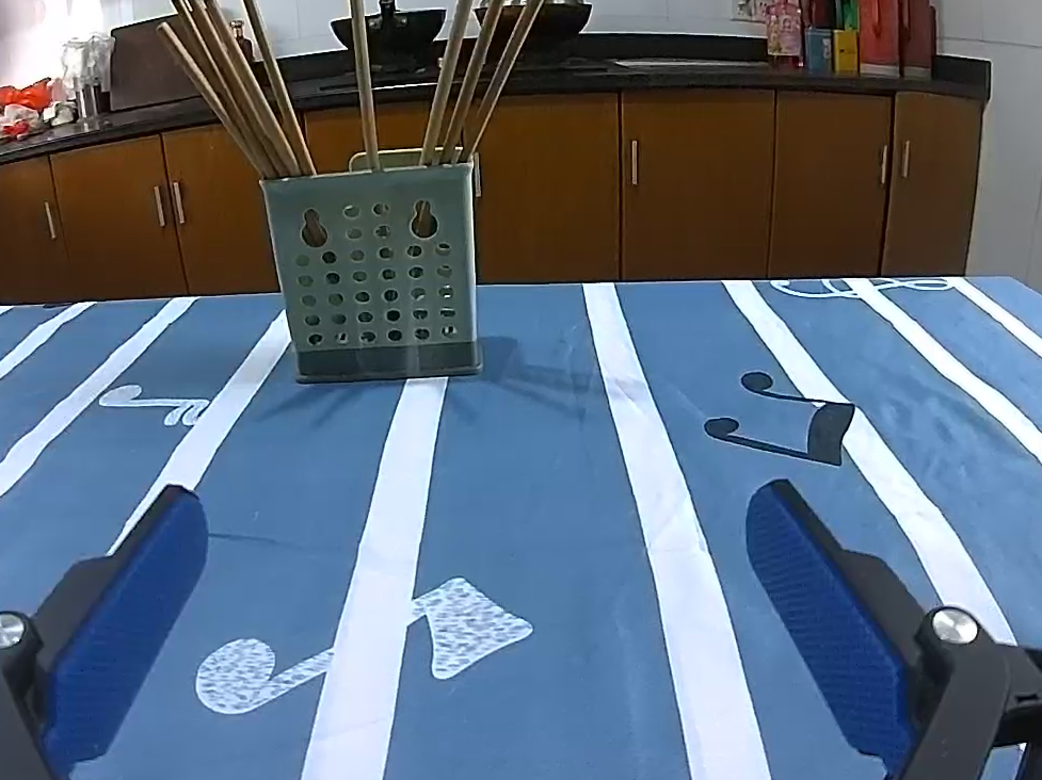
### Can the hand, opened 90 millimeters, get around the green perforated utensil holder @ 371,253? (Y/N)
N

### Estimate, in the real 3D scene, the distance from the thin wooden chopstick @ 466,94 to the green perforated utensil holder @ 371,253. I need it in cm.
about 11.6 centimeters

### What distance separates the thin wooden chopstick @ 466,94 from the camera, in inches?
about 14.2 inches

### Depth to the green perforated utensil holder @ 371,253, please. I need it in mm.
about 409 millimeters

